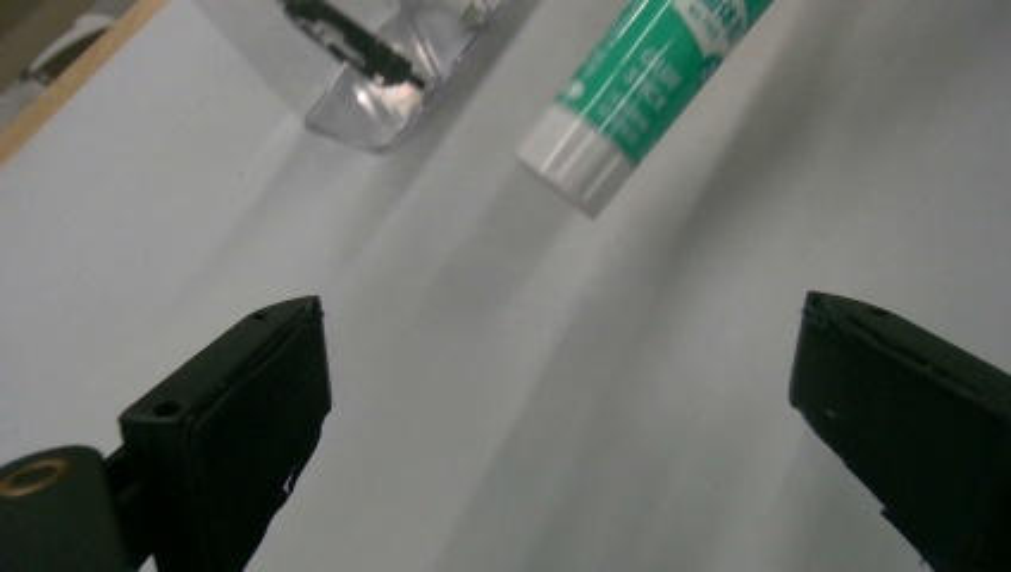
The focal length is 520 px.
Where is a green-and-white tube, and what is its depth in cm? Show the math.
Pixel: (671, 39)
Edge pixels: (600, 43), (681, 109)
Size in the image = √((681 - 600)² + (109 - 43)²) = 104 px
True size ≈ 2.3 cm
Distance = focal length × true size / size in the image = 520 × 2.3 / 104 = 11.5 cm
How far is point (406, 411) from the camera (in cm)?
16.3
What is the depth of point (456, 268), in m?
0.183
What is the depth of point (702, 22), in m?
0.108
